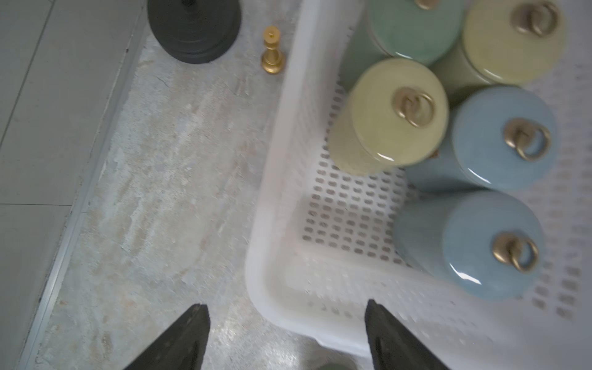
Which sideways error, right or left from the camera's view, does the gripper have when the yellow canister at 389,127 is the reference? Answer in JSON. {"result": "left"}
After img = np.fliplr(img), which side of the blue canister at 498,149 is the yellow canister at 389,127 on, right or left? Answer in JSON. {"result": "right"}
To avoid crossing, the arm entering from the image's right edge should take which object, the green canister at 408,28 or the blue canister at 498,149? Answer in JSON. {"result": "the blue canister"}
